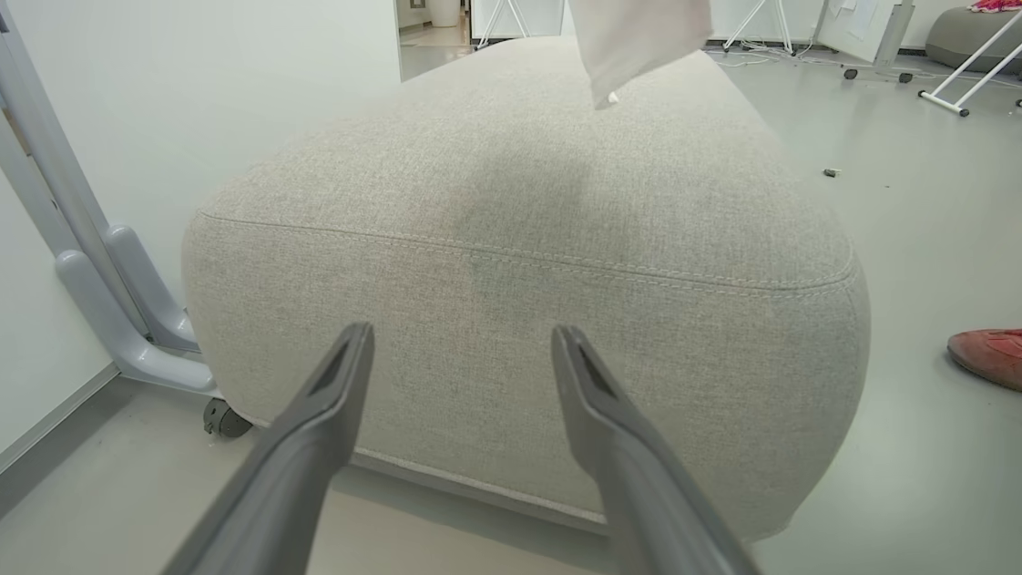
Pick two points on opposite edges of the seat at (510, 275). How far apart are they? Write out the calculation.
Real span ≈ 48.7 cm
Edges: (184, 239), (869, 316)
Span in pixels = sqrt((869 - 184)^2 + (316 - 239)^2) = 689 px
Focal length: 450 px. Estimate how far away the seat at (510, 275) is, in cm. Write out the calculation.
Depth = focal length * real span / span in pixels = 450 * 48.7 / 689 = 31.8 cm
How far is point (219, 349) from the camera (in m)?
0.40
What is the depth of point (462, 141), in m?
0.37
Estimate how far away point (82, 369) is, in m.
0.54
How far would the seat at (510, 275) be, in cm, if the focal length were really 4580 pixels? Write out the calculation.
Depth = focal length * real span / span in pixels = 4580 * 48.7 / 689 = 323.7 cm
